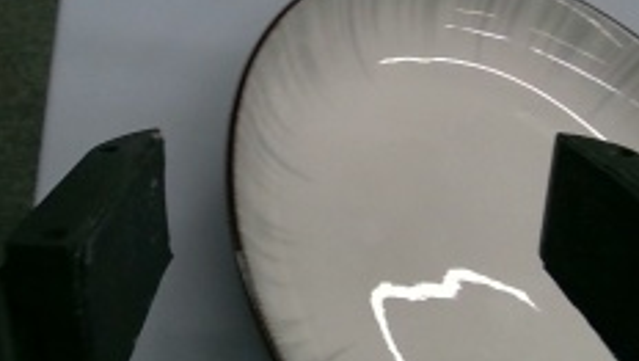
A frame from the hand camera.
In this image, the depth of the plate near 486,257 is roughly 6.9 inches.
In camera coordinates, the spot at 50,348 has a depth of 2.7 inches.
Between the spot at 56,136 and the spot at 274,351, the one closer to the camera is the spot at 274,351.
The camera is separated from the spot at 337,50 by 7.1 inches.
